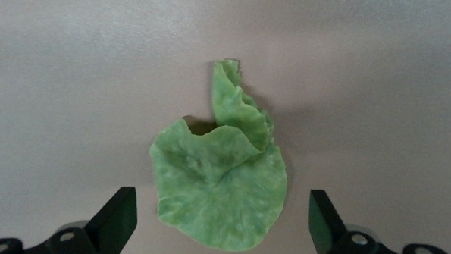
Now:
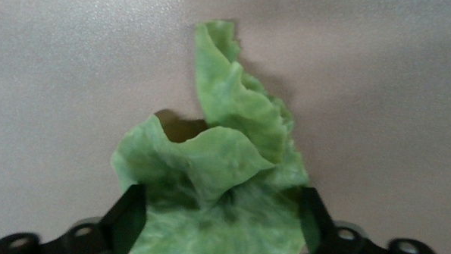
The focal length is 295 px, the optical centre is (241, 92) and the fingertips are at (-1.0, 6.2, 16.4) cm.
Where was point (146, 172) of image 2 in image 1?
[173, 157]
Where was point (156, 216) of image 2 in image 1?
[177, 190]
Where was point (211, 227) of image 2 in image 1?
[217, 198]
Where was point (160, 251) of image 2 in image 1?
[179, 217]
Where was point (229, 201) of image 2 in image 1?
[230, 178]
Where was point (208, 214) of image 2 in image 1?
[215, 188]
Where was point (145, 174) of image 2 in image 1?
[173, 158]
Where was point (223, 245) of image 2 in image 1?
[225, 212]
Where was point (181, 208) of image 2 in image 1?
[196, 183]
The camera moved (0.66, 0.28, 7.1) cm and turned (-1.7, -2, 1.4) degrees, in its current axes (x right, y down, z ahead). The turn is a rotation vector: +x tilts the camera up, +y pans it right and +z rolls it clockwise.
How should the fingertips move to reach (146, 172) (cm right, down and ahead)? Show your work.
In image 1: (173, 157)
Lens distortion: small
Corrected for the turn = (173, 157) rotated by (1.7, 2, -1.4) degrees = (186, 149)
Disparity in x = 186 - 146 = 40 px
Pixels from centre = 186 - 241 = -55 px
Depth = (focal length * move right - pixels from centre * move ahead) / disparity = (295 * 0.66 - (-55) * 7.1) / 40 = (194.7 - (-390.5)) / 40 = 585.2 / 40 = 14.6 cm
Right of the camera = (x - centre x) * depth / focal length = (146 - 241) * 14.6 / 295 = -4.7 cm
Down from the camera = (y - centre y) * depth / focal length = (172 - 92) * 14.6 / 295 = 4.0 cm
From the fingertips = (right, down, depth) - fingertips = (-4.7, 4.0, 14.6) - (-1.0, 6.2, 16.4) = (-3.7, -2.2, -1.8) cm
Between the fingers? no
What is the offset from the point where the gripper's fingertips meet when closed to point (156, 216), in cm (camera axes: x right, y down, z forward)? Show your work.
In image 1: (177, 190)
Lens distortion: small
Corrected for the turn = (177, 190) rotated by (1.7, 2, -1.4) degrees = (191, 181)
Disparity in x = 191 - 156 = 35 px
Pixels from centre = 191 - 241 = -50 px
Depth = (focal length * move right - pixels from centre * move ahead) / disparity = (295 * 0.66 - (-50) * 7.1) / 35 = (194.7 - (-355)) / 35 = 549.7 / 35 = 15.7 cm
Right of the camera = (x - centre x) * depth / focal length = (156 - 241) * 15.7 / 295 = -4.5 cm
Down from the camera = (y - centre y) * depth / focal length = (216 - 92) * 15.7 / 295 = 6.6 cm
From the fingertips = (right, down, depth) - fingertips = (-4.5, 6.6, 15.7) - (-1.0, 6.2, 16.4) = (-3.5, 0.4, -0.7) cm
Between the fingers? maybe
